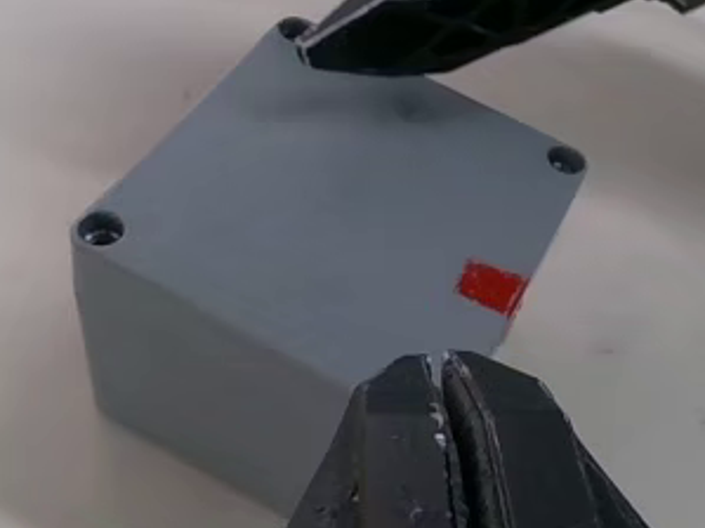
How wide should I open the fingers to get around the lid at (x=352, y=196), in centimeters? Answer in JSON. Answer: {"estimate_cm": 6.7}
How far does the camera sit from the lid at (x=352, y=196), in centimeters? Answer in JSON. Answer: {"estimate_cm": 16.5}
